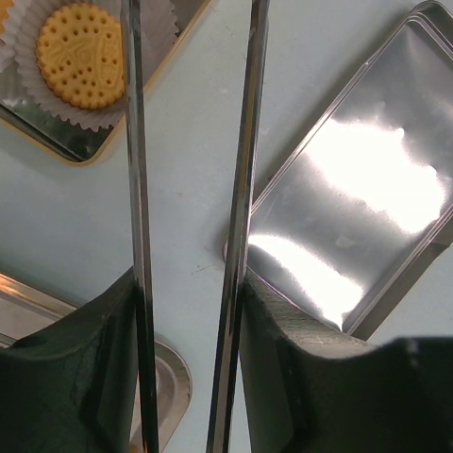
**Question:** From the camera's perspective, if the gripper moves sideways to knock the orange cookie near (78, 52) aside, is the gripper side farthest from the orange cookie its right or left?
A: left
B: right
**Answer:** B

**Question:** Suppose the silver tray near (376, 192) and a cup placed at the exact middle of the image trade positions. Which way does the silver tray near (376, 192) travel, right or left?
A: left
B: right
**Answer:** A

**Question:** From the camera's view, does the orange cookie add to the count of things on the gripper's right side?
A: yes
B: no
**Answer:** B

